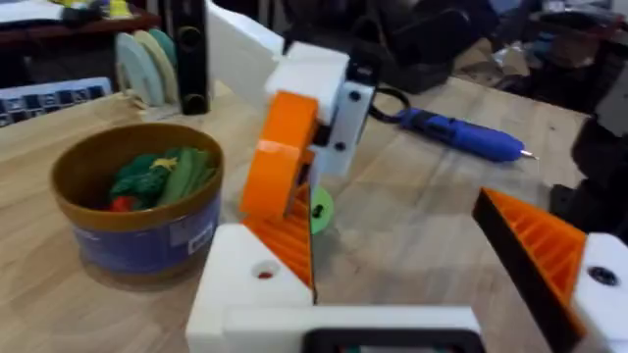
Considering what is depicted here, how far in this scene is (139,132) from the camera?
1.194ft

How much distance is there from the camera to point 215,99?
0.65m

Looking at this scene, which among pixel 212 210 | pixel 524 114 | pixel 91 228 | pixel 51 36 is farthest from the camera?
pixel 51 36

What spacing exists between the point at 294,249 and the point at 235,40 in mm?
201

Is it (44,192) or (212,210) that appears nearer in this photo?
(212,210)

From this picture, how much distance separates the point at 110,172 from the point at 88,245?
10.3 centimetres

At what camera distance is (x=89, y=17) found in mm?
1271

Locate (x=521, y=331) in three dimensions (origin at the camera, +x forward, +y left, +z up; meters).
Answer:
(0.327, -0.192, -0.139)

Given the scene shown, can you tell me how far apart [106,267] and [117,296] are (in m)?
0.04

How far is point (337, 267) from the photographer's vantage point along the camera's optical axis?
0.36 meters

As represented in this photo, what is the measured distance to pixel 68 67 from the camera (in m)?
1.35

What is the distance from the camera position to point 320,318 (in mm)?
83

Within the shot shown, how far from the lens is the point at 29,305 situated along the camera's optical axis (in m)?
0.30

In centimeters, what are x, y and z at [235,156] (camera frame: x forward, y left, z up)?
(50.9, 10.9, 3.4)

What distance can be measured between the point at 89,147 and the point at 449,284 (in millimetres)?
373

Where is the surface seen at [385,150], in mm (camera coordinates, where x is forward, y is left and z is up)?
(570, -118, 47)

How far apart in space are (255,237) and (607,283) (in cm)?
10.8

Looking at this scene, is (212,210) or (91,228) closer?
(91,228)

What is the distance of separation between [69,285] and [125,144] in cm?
13.9

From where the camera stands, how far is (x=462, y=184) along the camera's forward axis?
1.682ft

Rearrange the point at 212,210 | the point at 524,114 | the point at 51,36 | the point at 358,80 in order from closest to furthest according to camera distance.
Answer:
1. the point at 358,80
2. the point at 212,210
3. the point at 524,114
4. the point at 51,36

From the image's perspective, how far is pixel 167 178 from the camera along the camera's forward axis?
31.6 centimetres

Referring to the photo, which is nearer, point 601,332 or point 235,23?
point 601,332
